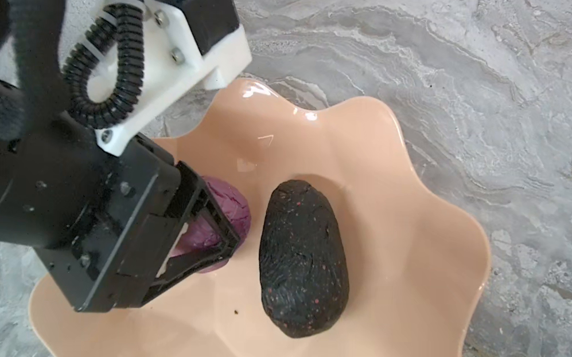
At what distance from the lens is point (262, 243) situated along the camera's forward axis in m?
0.235

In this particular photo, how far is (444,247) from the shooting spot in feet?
0.658

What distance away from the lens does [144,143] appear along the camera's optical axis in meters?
0.179

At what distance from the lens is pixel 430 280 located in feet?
0.680

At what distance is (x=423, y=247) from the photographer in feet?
0.700

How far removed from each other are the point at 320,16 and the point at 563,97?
21.5 centimetres

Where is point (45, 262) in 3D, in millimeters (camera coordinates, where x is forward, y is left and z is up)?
(172, 106, -35)

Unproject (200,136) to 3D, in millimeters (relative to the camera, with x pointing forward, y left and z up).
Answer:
(275, 61, 28)

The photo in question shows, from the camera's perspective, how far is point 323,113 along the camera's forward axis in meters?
0.254

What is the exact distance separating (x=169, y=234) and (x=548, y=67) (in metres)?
0.308

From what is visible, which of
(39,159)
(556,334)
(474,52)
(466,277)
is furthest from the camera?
(474,52)

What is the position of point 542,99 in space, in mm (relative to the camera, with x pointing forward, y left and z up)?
(291, -196, 57)

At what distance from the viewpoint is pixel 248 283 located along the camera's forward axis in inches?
10.62

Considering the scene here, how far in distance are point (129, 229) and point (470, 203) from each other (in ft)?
0.732

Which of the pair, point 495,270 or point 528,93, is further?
point 528,93

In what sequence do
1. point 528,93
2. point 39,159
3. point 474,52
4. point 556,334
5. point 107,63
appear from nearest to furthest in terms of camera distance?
point 39,159 → point 107,63 → point 556,334 → point 528,93 → point 474,52

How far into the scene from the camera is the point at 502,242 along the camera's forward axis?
0.254 meters

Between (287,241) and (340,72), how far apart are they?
0.571 feet

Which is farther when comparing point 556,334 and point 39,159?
point 556,334

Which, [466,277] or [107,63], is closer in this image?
[107,63]

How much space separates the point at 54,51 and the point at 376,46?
28.6 cm

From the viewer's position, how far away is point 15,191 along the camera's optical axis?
13.9 cm

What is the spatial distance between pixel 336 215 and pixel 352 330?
0.226 ft
